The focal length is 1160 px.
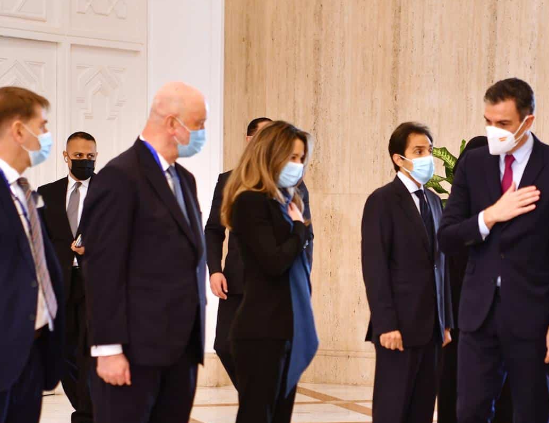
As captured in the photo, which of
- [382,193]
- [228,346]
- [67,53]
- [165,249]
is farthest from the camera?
[67,53]

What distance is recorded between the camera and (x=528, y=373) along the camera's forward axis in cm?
405

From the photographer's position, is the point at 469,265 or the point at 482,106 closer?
the point at 469,265

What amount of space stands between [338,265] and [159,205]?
5.10 meters

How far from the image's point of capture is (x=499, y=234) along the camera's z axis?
4114mm

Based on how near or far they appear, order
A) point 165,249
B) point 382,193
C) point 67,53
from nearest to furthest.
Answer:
point 165,249, point 382,193, point 67,53

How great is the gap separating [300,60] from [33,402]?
577 centimetres

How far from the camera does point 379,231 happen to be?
16.1 feet

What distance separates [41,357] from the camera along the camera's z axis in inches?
137

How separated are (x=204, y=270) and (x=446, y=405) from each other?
1811 millimetres

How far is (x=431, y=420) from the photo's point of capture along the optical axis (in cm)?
501

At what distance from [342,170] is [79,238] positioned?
3.69 metres

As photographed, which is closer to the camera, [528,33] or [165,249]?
[165,249]

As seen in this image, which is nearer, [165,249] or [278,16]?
[165,249]

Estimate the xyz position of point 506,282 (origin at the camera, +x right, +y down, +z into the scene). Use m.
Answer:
(0.82, 0.25, 4.08)

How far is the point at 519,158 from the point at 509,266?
408 millimetres

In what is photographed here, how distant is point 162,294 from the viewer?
12.1ft

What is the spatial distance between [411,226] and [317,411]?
2.90 meters

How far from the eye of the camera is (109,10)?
28.1 ft

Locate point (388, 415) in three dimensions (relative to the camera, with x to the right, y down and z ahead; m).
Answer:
(0.48, 0.87, 4.90)

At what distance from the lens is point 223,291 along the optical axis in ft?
19.9

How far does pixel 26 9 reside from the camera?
26.4 ft

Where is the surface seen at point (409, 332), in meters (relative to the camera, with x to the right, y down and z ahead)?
(0.57, 0.51, 4.88)
